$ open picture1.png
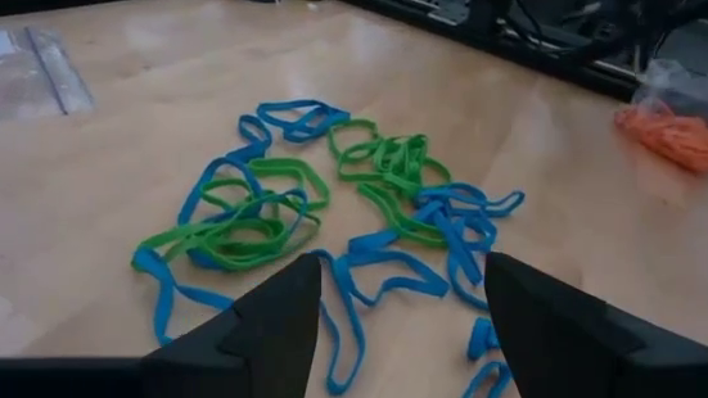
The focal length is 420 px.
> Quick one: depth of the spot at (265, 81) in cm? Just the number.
40.2
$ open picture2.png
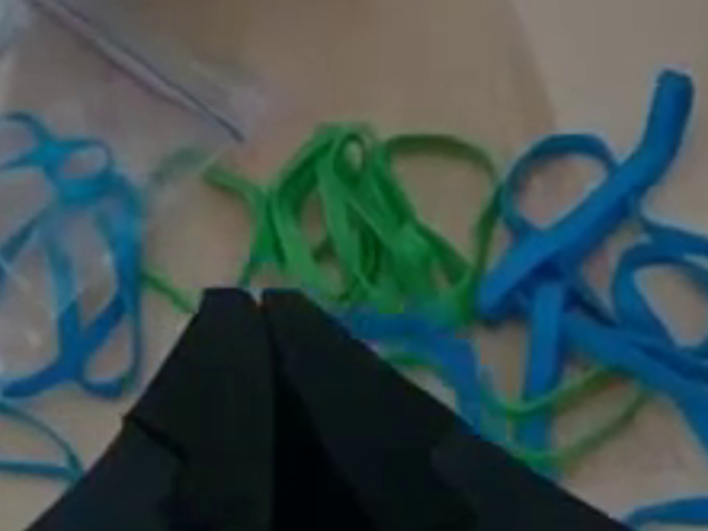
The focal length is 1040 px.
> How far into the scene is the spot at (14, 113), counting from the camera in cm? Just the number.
34.5
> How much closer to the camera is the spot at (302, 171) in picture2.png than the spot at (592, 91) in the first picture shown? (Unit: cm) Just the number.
27.2
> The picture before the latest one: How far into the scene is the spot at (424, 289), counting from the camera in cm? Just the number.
23.2
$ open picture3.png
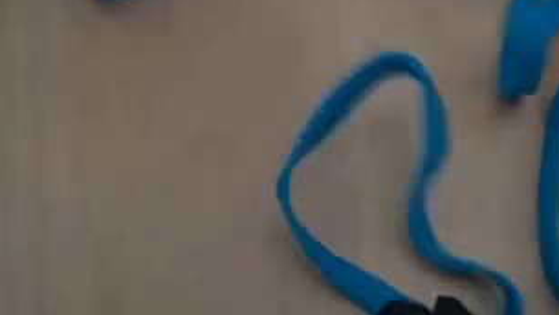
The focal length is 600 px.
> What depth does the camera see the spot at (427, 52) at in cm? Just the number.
12.7
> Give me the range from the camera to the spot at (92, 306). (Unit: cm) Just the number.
10.6
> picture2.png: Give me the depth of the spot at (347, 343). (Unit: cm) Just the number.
9.3
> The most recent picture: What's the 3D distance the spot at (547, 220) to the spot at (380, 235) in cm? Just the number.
3.4
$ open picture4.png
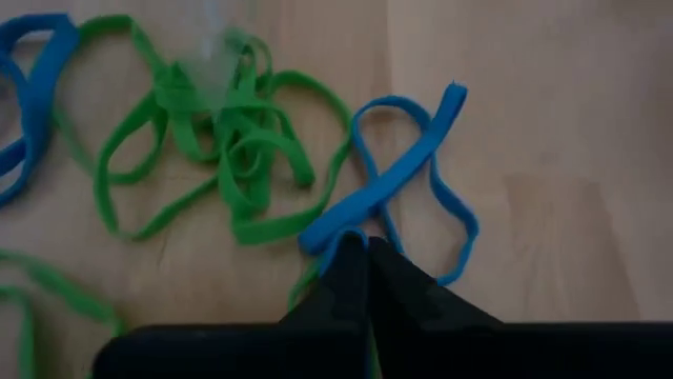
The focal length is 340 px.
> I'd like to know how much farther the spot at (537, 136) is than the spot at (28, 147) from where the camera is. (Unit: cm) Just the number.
3.7
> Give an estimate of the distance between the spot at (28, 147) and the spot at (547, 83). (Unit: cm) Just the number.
20.2
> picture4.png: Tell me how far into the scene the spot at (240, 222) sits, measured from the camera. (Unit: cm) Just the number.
10.3
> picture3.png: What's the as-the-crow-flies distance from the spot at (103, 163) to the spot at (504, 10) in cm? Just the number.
9.1
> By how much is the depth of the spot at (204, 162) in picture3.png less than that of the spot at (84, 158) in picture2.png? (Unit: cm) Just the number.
21.4
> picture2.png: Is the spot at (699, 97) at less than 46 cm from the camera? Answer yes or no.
yes
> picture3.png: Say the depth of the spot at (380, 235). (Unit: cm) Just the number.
11.1
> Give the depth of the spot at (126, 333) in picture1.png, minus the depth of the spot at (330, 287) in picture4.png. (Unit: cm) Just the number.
11.3
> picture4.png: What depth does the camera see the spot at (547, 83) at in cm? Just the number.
15.5
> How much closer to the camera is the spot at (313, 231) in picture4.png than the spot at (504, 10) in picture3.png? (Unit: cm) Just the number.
2.5
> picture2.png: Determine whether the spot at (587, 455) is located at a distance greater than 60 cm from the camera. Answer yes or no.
no
